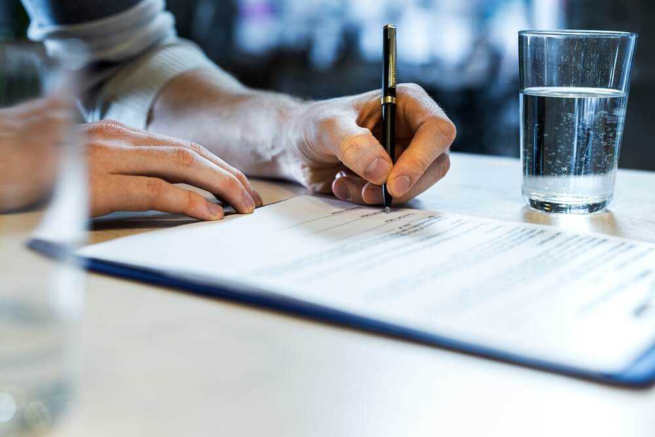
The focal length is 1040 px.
Depth of the black pen at x=389, y=101 from the viewer, in centimetres?
~69.0 centimeters.
Which is physically bigger? the gold pen clip or the glass of water at x=572, y=115
The glass of water.
What size is the black pen at x=389, y=101 along its longest edge, in centimetres?
~12.4 centimeters.
Tell me how wide the gold pen clip is. [centimetres]
~0.4 centimeters.
